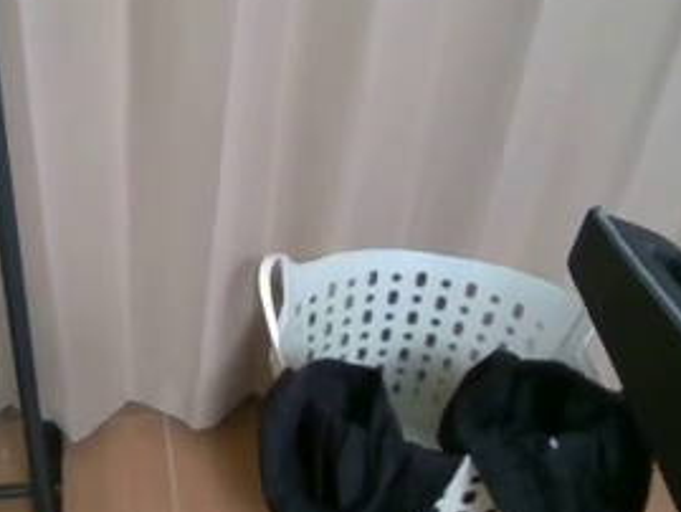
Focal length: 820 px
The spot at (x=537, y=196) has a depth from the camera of 46.2 in.
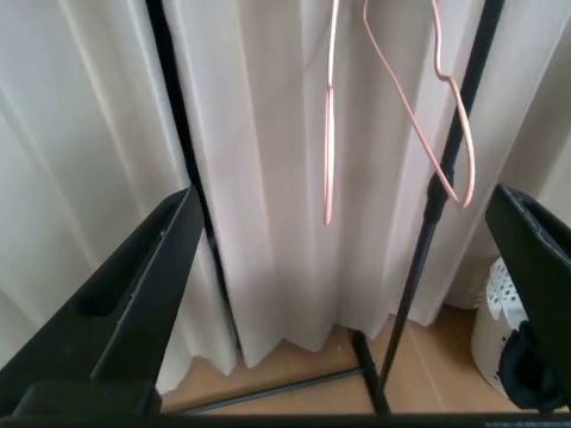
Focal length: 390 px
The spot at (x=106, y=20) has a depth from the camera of 20.3 in.
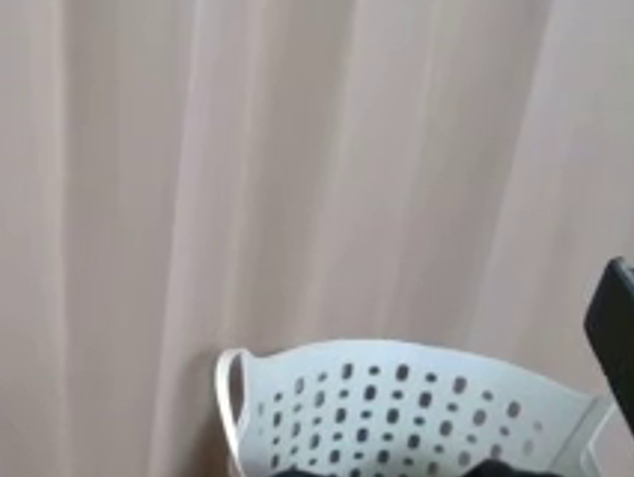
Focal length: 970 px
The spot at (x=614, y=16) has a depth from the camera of 40.1 in.
